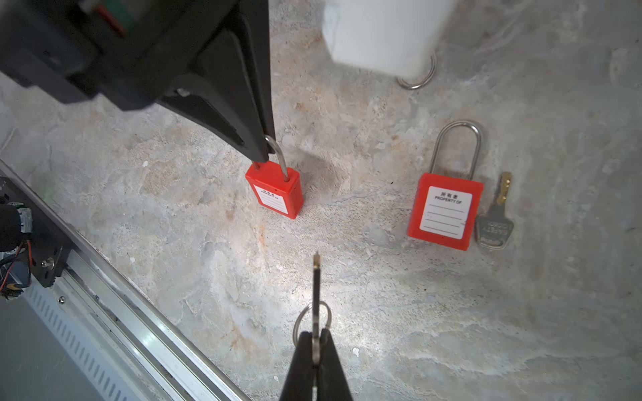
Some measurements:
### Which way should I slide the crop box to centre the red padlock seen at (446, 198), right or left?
right

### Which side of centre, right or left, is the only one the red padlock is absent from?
left

